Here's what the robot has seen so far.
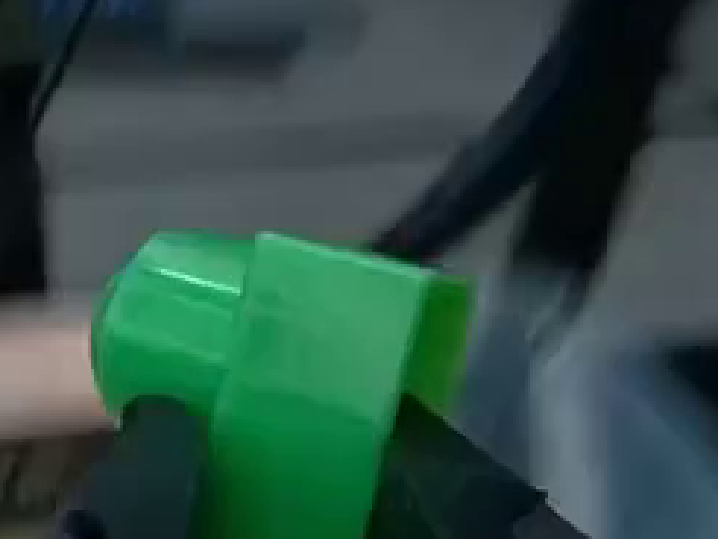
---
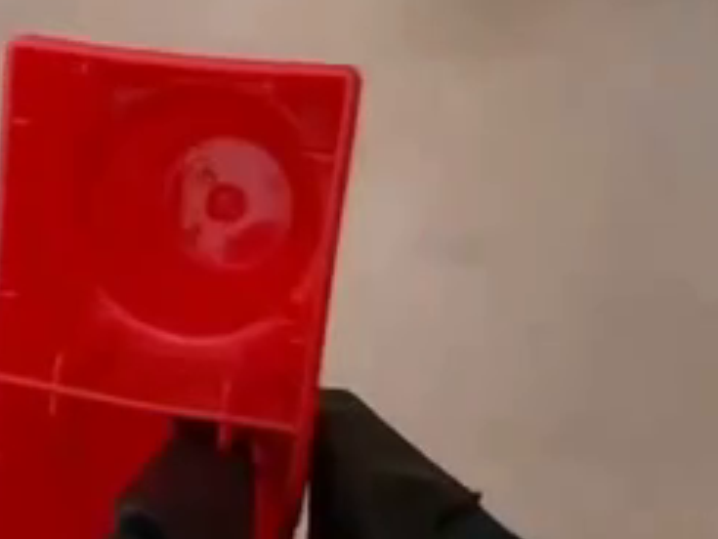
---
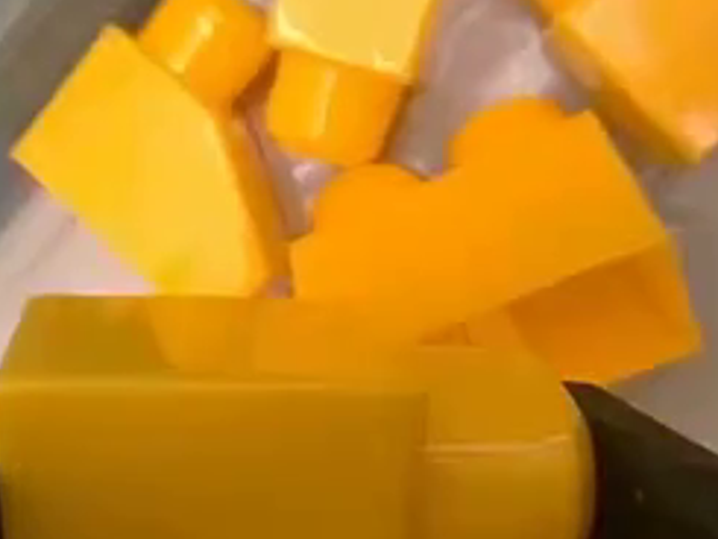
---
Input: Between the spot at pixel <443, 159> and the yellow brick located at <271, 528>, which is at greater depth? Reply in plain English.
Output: That's the spot at pixel <443, 159>.
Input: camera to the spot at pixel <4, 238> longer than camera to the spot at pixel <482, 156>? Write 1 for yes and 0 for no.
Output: 1
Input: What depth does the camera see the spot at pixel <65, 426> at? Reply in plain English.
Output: 7.6 cm or so.
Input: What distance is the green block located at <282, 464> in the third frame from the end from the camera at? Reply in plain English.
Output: Roughly 10.1 cm.
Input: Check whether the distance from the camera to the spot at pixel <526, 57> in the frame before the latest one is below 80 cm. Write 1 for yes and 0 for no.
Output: 1
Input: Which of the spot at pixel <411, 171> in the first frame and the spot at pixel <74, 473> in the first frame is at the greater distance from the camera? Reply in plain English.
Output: Looks like the spot at pixel <411, 171> in the first frame.
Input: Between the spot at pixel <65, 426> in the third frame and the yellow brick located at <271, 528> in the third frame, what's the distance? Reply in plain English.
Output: I get 1.9 cm.
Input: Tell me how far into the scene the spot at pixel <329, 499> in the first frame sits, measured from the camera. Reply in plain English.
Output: About 10.1 cm from the camera.
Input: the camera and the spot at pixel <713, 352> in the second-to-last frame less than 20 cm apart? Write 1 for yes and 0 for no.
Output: 0
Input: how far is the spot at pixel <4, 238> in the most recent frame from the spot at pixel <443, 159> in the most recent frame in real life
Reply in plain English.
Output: Straight line: 11.4 cm.
